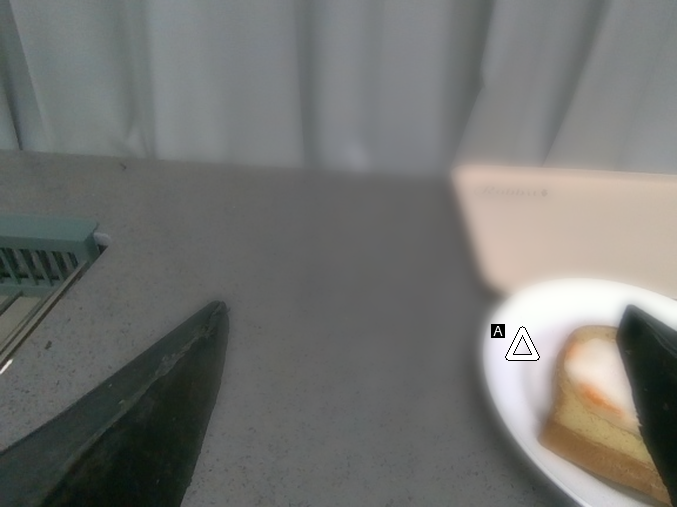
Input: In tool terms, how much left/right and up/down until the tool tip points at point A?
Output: right by 11 cm / down by 20 cm
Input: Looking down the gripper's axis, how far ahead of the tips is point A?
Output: 20 cm
